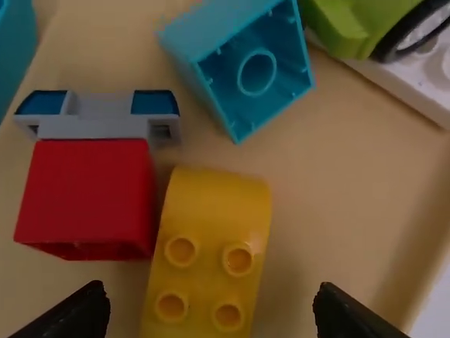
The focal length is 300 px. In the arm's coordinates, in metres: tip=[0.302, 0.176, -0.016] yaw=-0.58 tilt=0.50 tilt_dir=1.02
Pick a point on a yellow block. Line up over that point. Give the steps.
Yellow block: at (206, 263)
Spot straight below the gripper: (210, 298)
Error right in the picture: about -0.002 m
Error up in the picture: about 0.013 m
Picture right, in the arm's axes = (cos(yaw), sin(yaw)) = (cos(-0.58), sin(-0.58)) = (0.836, -0.548)
Picture up, in the arm's axes = (-sin(yaw), cos(yaw)) = (0.548, 0.836)
Move = error right * picture right + error up * picture up = -0.002 * (0.836, -0.548) + 0.013 * (0.548, 0.836) = (0.005, 0.012) m
Goal = tip + move = (0.302, 0.176) + (0.005, 0.012) = (0.307, 0.188) m
Length of the move = sqrt(0.005^2 + 0.012^2) = 0.013 m
Already lined up (within 0.02 m)? 0.013 < 0.02, so yes
